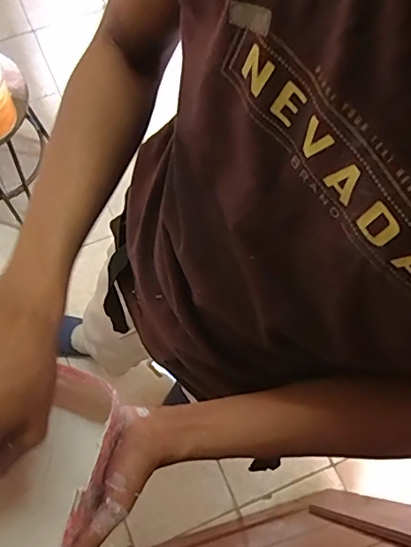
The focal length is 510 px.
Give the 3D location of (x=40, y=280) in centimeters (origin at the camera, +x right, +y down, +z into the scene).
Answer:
(-11.7, 0.5, 34.8)

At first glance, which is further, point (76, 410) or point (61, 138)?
point (76, 410)

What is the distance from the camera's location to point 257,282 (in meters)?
0.356

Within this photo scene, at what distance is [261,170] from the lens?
0.987 feet

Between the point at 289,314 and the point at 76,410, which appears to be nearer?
the point at 289,314

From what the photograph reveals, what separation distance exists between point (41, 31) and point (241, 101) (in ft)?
6.148

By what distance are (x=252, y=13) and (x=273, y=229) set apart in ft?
0.401

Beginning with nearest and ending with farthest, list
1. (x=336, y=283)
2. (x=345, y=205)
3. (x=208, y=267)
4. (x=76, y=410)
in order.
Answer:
(x=345, y=205) → (x=336, y=283) → (x=208, y=267) → (x=76, y=410)

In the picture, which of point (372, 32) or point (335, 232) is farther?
point (335, 232)

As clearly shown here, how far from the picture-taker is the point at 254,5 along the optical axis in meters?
0.248

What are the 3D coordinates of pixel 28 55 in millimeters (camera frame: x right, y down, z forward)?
(-654, -809, 1823)

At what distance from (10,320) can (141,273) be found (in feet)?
0.590

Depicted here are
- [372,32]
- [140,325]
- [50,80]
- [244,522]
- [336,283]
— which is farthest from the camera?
[50,80]

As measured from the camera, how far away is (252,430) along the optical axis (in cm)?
41.4

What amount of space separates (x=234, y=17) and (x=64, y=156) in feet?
0.592

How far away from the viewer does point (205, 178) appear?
35.2 centimetres

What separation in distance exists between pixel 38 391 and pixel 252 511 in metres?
1.205

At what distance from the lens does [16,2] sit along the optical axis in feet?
6.175

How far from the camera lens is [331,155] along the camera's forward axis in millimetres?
255

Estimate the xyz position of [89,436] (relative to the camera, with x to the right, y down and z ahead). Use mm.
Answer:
(-112, 157, 479)

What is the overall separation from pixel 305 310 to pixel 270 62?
0.155 m

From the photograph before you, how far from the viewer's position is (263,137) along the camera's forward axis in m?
0.285

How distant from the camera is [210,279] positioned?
0.386 metres
